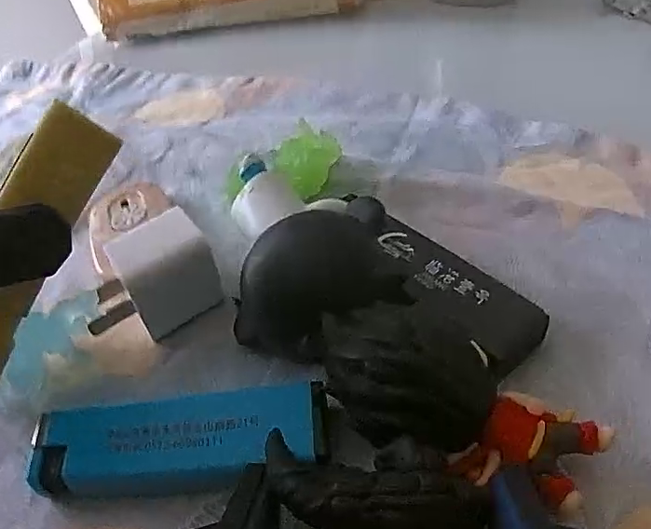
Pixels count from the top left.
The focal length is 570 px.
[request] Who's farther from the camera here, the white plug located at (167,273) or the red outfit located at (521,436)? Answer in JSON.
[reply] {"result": "white plug"}
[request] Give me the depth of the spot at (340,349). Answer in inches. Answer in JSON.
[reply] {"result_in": 5.0}
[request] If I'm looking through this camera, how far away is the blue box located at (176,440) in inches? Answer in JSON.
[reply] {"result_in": 5.2}
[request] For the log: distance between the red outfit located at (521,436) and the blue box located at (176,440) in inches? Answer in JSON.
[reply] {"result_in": 3.2}
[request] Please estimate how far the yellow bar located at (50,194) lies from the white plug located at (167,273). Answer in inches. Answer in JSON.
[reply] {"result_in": 1.7}
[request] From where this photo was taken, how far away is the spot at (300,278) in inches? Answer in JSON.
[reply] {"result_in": 5.6}
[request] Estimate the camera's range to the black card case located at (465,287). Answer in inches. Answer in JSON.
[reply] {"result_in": 6.2}
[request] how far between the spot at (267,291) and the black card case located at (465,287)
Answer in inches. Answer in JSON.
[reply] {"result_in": 2.2}
